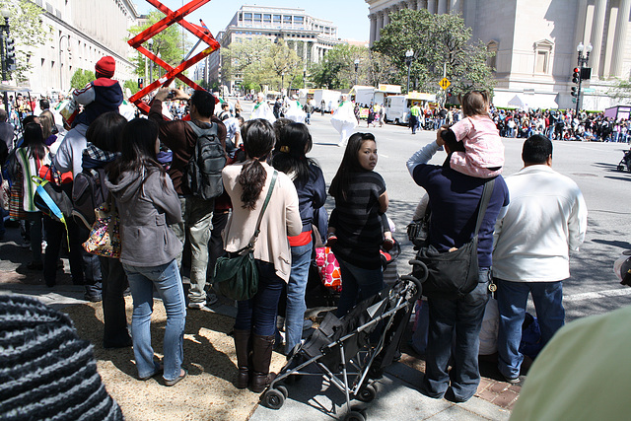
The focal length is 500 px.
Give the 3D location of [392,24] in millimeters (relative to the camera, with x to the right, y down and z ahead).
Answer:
(8953, -21555, 58344)

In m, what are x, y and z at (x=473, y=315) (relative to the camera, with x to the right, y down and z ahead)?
(1.15, 0.76, 3.65)

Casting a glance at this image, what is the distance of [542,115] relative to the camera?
119 feet

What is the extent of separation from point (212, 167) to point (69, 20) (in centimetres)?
7220

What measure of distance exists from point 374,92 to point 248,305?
49.3 meters

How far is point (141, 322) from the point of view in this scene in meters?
3.74

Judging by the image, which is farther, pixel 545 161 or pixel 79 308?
pixel 79 308

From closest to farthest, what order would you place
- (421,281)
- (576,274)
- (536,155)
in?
(421,281) → (536,155) → (576,274)

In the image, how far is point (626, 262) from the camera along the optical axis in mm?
3318

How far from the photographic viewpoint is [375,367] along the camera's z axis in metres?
3.76

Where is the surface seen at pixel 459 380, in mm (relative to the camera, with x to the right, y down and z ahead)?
(1085, 1273, 3787)

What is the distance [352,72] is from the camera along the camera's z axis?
70.4 metres

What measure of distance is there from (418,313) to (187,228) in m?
2.46

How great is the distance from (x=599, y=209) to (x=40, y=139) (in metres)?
10.6

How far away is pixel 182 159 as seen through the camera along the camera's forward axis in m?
5.02

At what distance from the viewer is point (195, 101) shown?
484 cm

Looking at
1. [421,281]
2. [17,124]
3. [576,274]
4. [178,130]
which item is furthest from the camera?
[17,124]

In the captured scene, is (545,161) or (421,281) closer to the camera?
(421,281)

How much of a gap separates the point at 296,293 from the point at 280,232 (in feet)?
2.23

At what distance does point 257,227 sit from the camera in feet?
11.6

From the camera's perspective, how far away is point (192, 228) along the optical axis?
5.17 metres

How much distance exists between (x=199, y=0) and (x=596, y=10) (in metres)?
67.0
